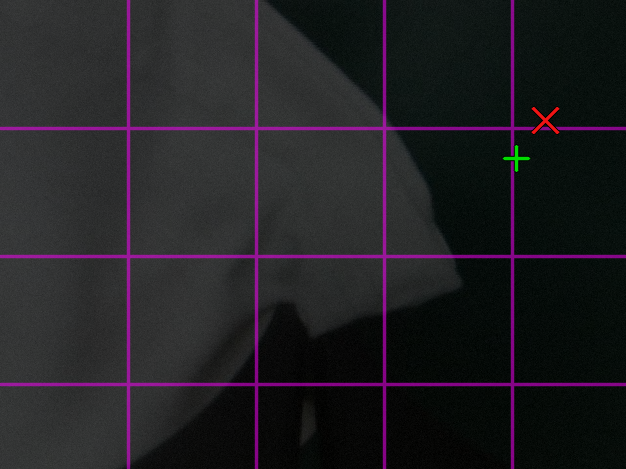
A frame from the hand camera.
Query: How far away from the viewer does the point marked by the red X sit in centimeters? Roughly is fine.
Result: 9 cm
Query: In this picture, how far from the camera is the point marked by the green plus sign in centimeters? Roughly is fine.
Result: 10 cm
